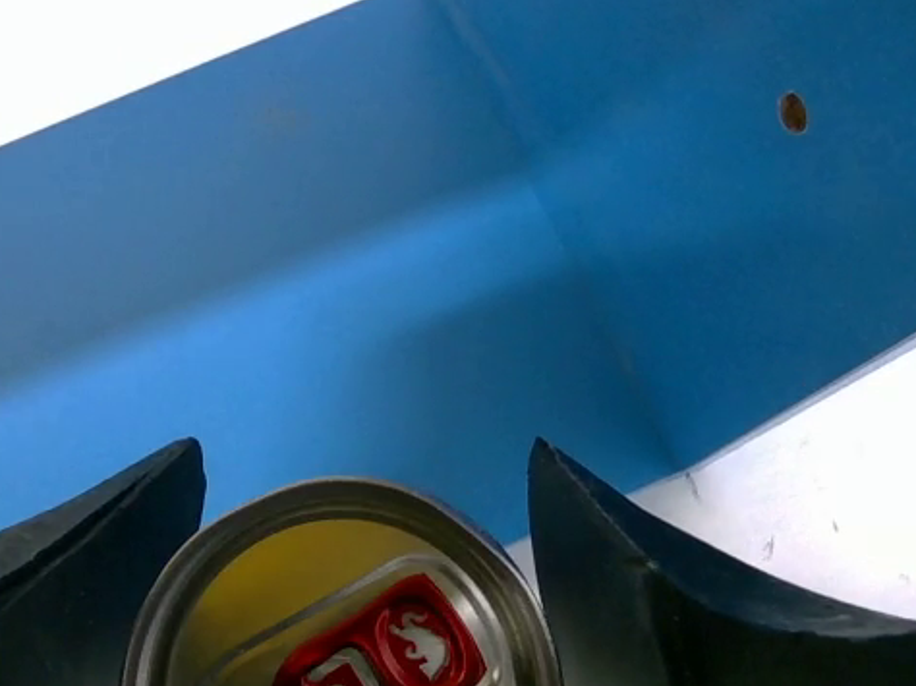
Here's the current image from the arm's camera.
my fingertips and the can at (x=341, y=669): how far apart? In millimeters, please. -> The gap is 41 mm.
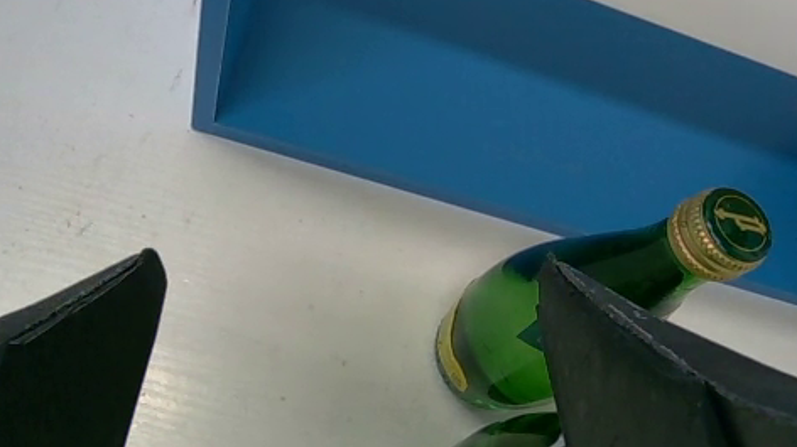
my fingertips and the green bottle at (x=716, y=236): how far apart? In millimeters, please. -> The gap is 118 mm.
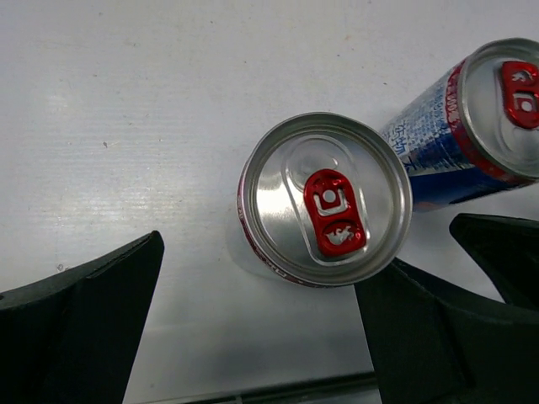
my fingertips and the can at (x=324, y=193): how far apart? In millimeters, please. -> The gap is 62 mm.
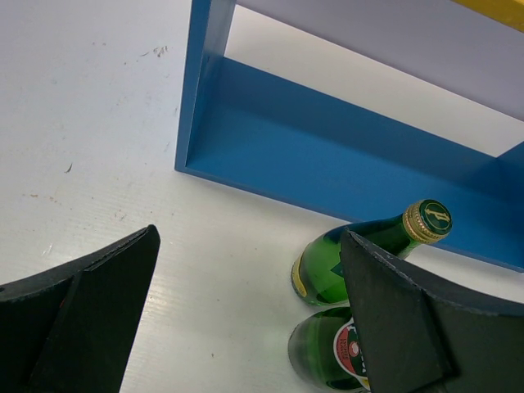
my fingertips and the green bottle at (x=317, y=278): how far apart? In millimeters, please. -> The gap is 164 mm.
